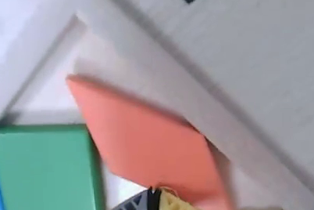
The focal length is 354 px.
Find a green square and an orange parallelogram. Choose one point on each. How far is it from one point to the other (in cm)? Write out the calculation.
Green square: pixel (46, 174), depth ≈ 12.6 cm
Orange parallelogram: pixel (153, 148), depth ≈ 12.3 cm
Gap in the image plane ≈ 3.9 cm
Depth gap = 12.6 − 12.3 = 0.3 cm
Distance = √(gap in the image plane² + depth gap²) = √(3.9² + 0.3²) = 3.9 cm
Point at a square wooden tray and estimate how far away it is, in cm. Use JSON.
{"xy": [188, 108], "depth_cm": 12.2}
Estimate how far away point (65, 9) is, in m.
0.115
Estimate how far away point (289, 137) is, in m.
0.124
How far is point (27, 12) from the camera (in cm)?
11.6
